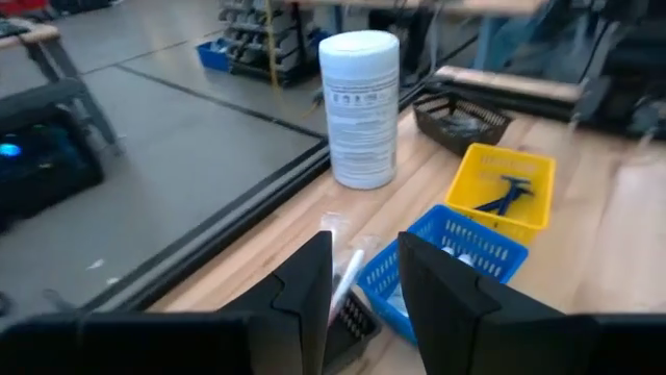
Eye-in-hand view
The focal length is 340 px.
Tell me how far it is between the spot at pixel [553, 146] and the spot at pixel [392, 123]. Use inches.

Approximately 12.4 in.

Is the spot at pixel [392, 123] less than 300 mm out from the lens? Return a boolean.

False

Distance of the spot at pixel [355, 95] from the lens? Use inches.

It's roughly 17.2 in from the lens.

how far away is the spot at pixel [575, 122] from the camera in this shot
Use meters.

It's roughly 0.619 m from the lens.

